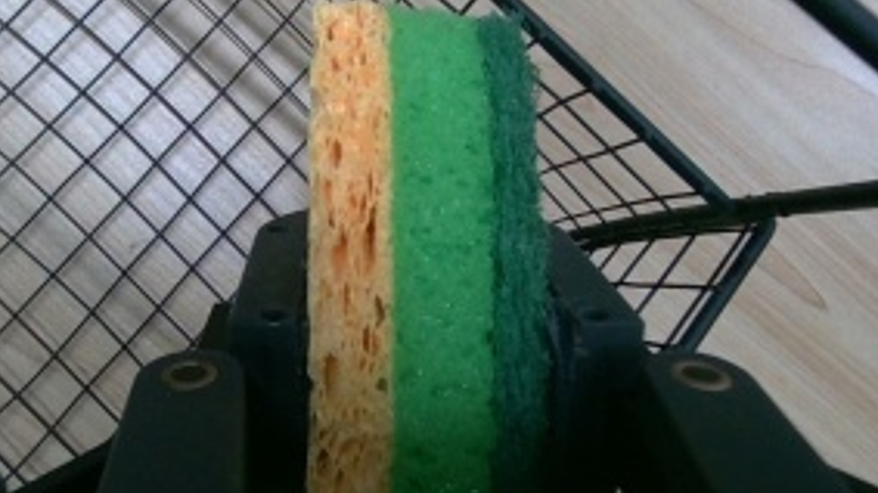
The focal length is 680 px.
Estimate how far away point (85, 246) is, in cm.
17.0
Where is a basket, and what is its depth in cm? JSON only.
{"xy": [1, 29], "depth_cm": 17.4}
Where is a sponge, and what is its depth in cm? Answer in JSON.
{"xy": [426, 221], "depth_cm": 7.3}
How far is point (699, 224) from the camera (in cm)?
12.5
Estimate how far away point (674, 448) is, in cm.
6.2
